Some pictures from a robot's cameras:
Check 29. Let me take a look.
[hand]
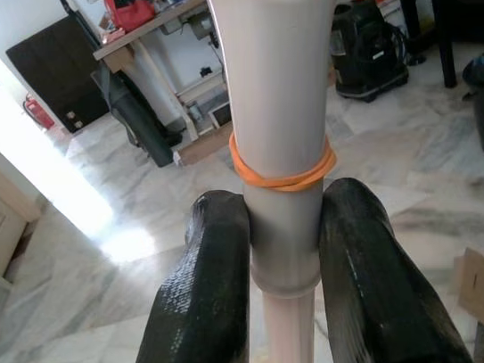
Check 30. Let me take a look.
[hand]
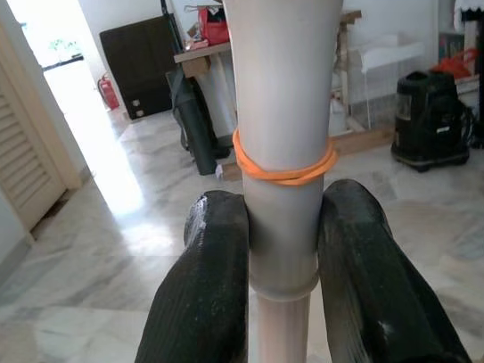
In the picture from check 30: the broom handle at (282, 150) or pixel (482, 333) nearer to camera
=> the broom handle at (282, 150)
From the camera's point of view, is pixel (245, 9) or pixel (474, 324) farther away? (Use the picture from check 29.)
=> pixel (474, 324)
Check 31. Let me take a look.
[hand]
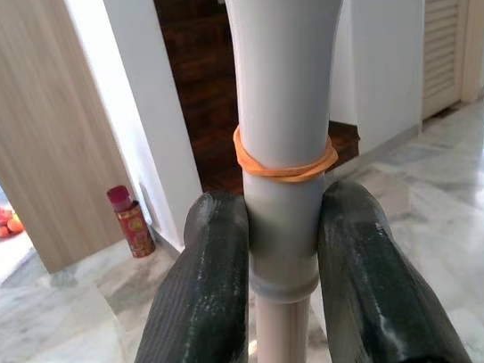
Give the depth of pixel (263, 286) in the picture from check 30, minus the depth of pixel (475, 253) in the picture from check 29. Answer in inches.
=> -28.2 inches
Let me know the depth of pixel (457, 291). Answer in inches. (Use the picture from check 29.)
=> approximately 30.4 inches
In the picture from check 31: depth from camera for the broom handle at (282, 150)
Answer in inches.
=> approximately 3.0 inches
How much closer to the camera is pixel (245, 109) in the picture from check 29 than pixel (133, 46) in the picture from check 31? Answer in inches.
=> 40.2 inches
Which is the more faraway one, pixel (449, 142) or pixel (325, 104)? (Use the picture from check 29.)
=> pixel (449, 142)
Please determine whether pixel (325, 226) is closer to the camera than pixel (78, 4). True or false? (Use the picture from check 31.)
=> true
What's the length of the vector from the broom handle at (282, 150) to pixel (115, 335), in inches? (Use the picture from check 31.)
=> approximately 51.3 inches
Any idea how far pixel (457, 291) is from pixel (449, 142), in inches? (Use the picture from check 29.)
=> approximately 25.2 inches
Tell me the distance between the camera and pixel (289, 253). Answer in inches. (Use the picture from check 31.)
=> approximately 3.7 inches
